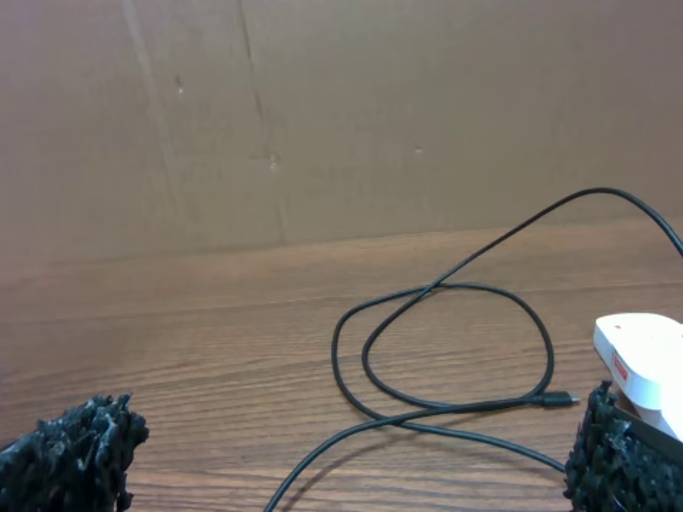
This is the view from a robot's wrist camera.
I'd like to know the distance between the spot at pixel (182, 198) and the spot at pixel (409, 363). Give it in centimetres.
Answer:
41.9 centimetres
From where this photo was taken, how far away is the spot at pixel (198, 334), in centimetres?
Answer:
47.8 centimetres
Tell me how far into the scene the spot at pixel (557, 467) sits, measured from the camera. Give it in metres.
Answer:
0.279 metres
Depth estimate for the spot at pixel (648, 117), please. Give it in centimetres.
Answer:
53.6 centimetres
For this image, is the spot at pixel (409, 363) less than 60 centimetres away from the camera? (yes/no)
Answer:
Yes
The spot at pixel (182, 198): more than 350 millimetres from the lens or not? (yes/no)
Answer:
Yes
